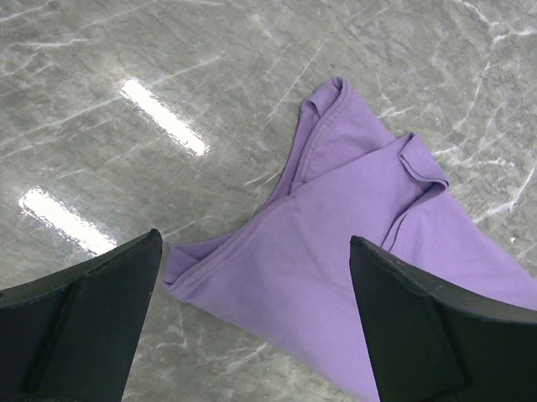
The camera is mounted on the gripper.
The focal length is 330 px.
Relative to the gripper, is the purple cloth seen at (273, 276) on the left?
no
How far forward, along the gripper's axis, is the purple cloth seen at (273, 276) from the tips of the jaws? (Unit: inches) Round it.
2 inches
